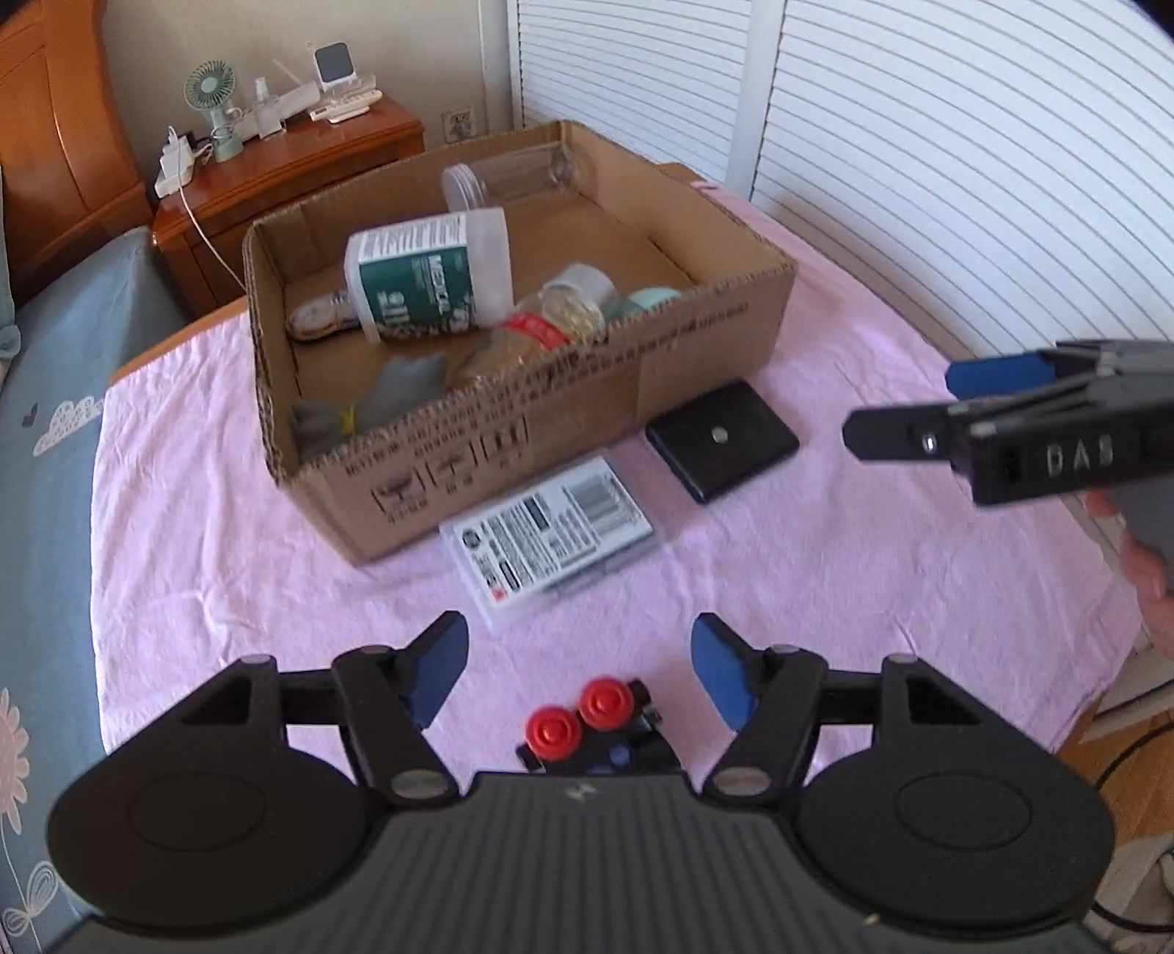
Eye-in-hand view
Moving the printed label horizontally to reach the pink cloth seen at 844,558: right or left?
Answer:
right
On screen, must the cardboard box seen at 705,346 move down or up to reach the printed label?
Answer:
down
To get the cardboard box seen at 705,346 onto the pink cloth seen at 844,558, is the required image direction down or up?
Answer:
down
